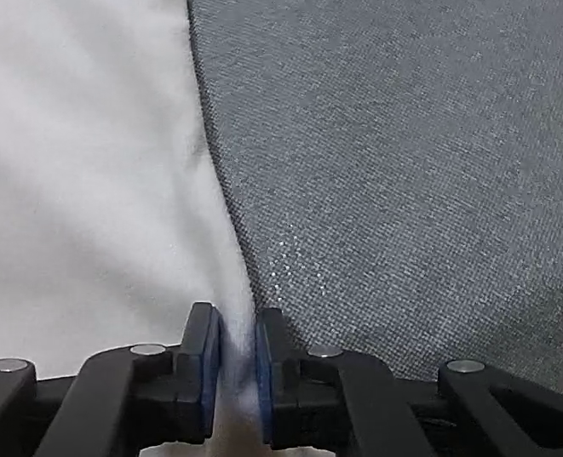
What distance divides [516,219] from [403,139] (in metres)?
0.043

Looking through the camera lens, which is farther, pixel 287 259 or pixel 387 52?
pixel 387 52

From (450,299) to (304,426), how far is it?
0.305 ft

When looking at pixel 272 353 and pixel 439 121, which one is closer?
pixel 272 353

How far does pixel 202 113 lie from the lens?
0.198 m

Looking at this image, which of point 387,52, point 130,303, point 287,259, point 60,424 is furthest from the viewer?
point 387,52

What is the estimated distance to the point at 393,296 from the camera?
17.7 centimetres

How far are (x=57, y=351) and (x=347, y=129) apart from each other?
0.350 feet

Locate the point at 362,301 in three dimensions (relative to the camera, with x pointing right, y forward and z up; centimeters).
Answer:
(2.3, 17.7, -2.1)

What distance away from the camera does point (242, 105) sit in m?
0.199

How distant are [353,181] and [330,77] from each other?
0.037m

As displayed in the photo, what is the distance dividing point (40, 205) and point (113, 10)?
0.249ft

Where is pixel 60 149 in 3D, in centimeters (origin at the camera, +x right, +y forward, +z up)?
(-6.9, 19.1, 2.4)

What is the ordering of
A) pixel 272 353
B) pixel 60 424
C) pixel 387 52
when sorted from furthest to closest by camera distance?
pixel 387 52, pixel 272 353, pixel 60 424

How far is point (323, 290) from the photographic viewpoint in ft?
0.584

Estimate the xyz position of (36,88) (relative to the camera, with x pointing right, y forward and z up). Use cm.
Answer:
(-8.2, 20.0, 4.7)

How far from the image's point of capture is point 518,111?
0.194 meters

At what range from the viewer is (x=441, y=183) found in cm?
18.7

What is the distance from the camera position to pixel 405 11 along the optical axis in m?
0.209

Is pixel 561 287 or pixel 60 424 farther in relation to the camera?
pixel 561 287

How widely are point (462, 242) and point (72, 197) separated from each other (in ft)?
0.380

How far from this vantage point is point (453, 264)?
0.587ft

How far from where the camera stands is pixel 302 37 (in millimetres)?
206
